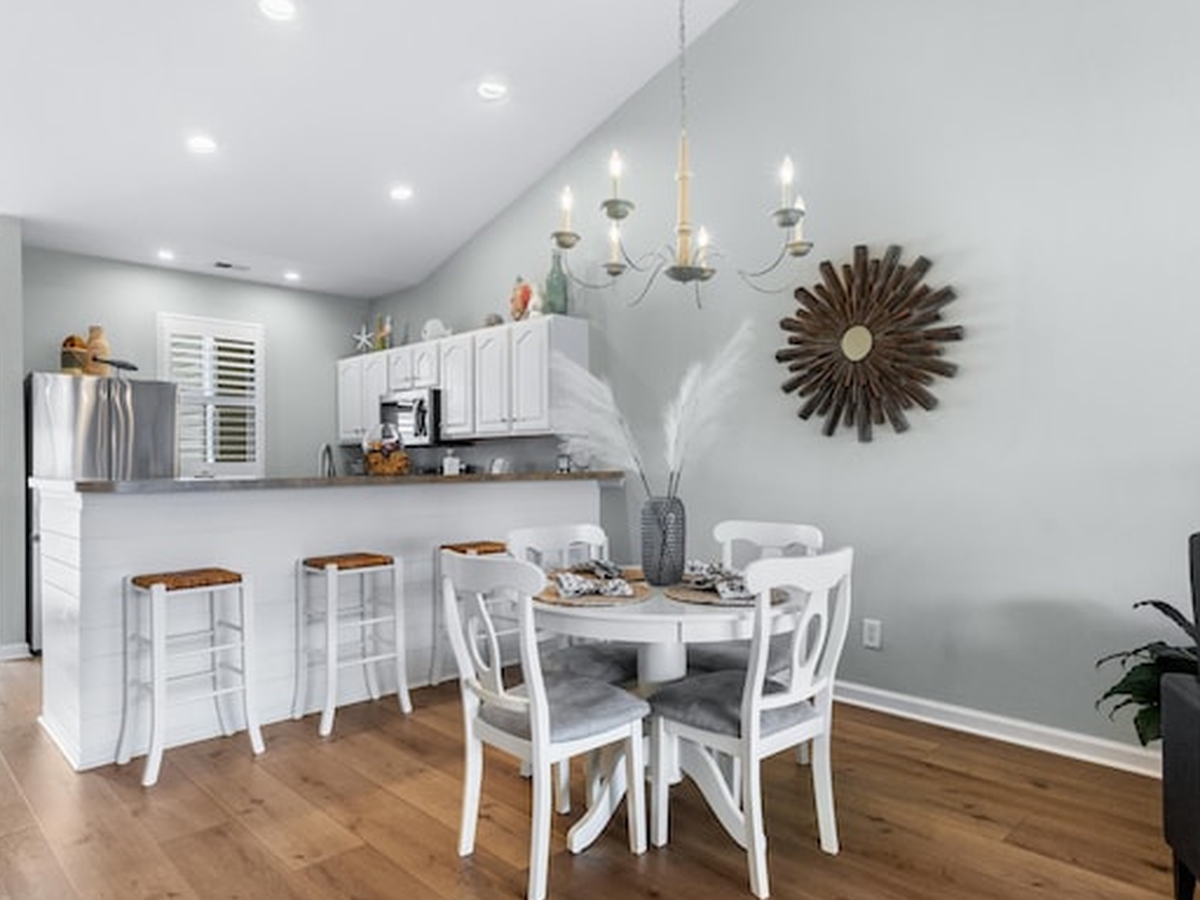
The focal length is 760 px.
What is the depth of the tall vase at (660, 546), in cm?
252.1
